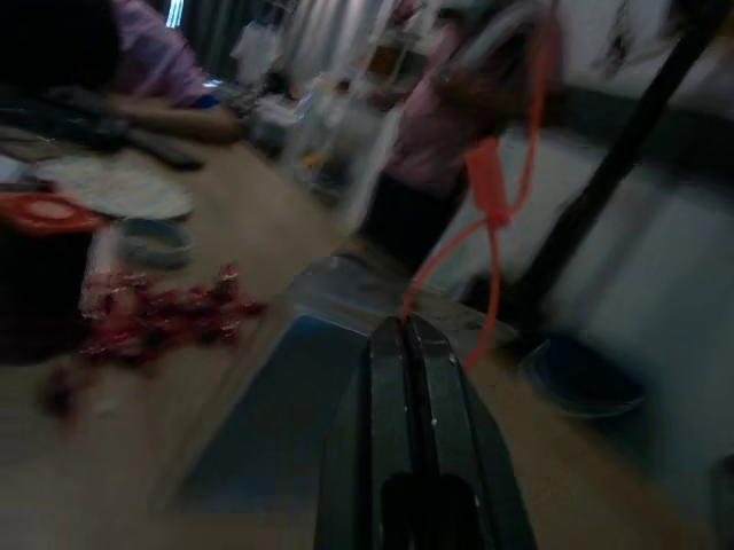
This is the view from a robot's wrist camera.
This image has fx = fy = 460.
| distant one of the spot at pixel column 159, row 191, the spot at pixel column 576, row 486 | the spot at pixel column 159, row 191 |
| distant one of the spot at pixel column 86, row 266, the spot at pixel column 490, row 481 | the spot at pixel column 86, row 266 |
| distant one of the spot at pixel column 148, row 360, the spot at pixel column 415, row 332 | the spot at pixel column 148, row 360 |
